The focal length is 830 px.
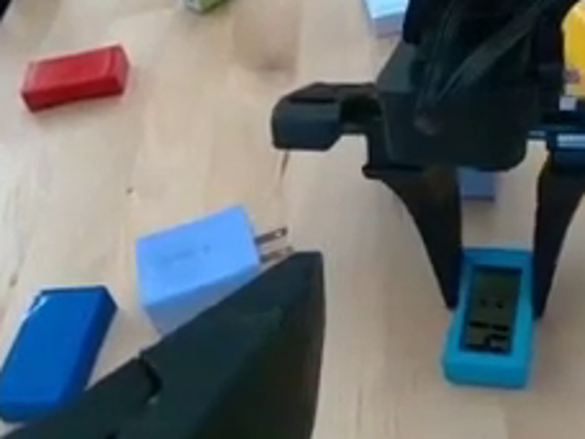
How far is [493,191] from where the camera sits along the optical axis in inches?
16.26

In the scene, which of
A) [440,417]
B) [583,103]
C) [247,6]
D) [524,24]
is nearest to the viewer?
[524,24]

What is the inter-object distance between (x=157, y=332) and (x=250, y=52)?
0.222 metres

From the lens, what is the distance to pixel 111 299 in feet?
1.377

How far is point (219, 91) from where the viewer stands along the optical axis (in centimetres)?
53.2

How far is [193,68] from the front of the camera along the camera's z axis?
1.827 feet

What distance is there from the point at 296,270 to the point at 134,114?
17.75 inches

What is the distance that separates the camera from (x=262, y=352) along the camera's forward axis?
0.079 meters

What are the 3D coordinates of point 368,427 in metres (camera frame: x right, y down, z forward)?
(0.032, 0.084, 0.346)

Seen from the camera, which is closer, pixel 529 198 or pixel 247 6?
pixel 529 198

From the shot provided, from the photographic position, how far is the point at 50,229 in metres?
0.477

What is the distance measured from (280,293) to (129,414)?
0.028 meters

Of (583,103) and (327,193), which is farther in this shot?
(327,193)

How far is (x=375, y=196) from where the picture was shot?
0.435 m

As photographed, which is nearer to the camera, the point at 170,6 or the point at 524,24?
the point at 524,24

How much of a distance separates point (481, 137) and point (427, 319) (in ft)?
0.384

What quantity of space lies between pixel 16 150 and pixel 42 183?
42mm

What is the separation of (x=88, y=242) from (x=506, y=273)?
225 mm

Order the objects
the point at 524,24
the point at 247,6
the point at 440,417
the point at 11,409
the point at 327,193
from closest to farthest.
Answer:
the point at 524,24 < the point at 440,417 < the point at 11,409 < the point at 327,193 < the point at 247,6

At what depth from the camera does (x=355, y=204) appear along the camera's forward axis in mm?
436

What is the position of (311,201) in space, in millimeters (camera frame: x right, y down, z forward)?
(11, -10, 445)

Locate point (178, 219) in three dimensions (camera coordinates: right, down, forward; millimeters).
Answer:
(-59, -1, 458)

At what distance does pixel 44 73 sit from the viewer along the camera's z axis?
0.560m
